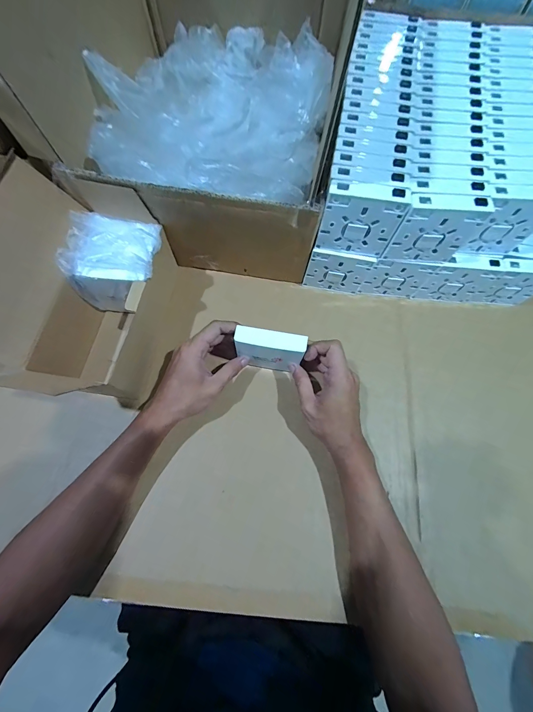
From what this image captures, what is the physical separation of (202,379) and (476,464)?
38.5 centimetres

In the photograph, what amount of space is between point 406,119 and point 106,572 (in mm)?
626

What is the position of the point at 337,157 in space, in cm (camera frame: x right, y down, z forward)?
(7.8, -21.8, 31.6)

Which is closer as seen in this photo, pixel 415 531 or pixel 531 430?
pixel 415 531

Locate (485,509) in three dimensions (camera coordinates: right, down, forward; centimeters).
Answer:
(28.5, 19.8, 37.3)

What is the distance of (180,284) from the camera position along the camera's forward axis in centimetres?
45.4

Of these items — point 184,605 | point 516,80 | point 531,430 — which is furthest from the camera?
point 531,430

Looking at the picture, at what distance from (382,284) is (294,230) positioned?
17.4 centimetres

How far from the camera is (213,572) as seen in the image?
33.3 centimetres

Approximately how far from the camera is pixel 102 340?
412 mm

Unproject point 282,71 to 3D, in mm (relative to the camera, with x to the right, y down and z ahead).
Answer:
(22, -399, 403)

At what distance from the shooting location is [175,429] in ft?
1.26

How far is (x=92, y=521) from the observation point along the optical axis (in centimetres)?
30.1

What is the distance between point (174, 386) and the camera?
1.096ft

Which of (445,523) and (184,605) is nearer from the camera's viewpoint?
(184,605)

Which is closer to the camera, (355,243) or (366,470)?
(366,470)

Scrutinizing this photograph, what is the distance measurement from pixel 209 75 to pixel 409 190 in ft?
1.11

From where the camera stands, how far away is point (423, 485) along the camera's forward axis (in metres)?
0.38

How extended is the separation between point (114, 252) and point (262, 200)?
188 mm

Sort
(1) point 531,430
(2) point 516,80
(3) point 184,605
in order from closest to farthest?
(3) point 184,605
(2) point 516,80
(1) point 531,430

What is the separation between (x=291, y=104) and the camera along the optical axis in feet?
1.23

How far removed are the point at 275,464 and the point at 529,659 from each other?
1326 millimetres

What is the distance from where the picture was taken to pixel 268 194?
1.021ft
